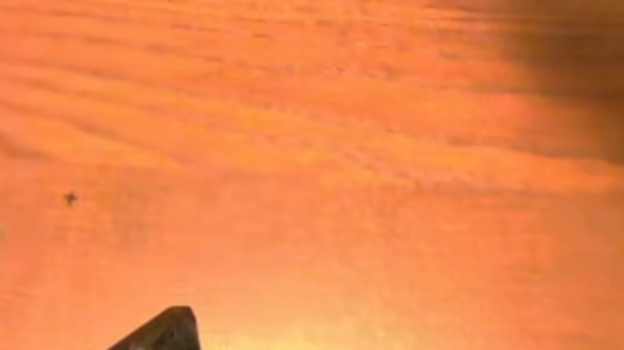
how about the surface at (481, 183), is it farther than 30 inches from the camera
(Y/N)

N

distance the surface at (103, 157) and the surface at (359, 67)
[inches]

About 5.1 inches

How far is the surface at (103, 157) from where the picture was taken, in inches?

About 13.1 inches

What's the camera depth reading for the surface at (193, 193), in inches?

About 12.6 inches

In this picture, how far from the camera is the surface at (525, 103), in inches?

About 11.6 inches

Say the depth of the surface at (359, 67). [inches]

About 12.4 inches

